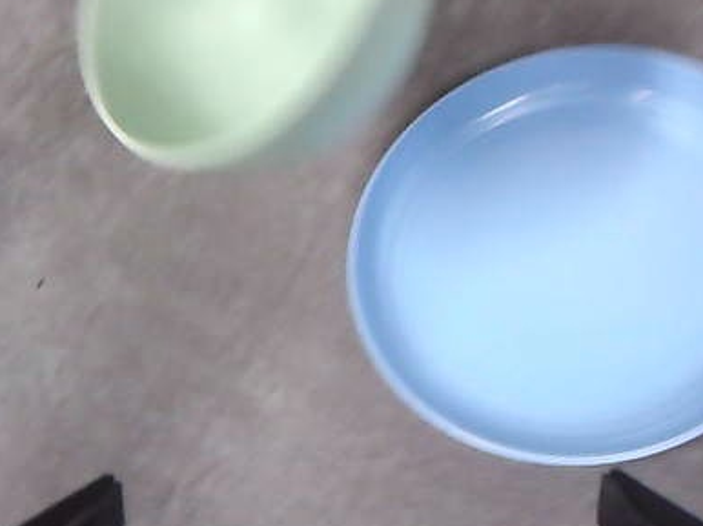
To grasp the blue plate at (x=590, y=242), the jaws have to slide right.
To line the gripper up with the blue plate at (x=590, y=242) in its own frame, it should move 10.7 centimetres to the right and 4.1 centimetres down.
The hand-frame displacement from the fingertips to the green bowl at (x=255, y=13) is 4.4 centimetres to the left, 6.1 centimetres up and 25.6 centimetres forward.
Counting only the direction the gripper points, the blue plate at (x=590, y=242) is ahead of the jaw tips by 26.4 centimetres.
